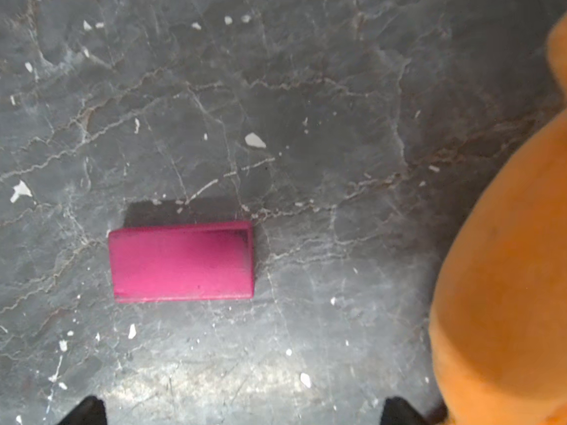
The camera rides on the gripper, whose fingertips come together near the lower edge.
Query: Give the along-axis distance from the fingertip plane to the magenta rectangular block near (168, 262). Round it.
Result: Around 5cm.
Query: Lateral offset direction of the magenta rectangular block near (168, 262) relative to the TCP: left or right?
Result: Left.
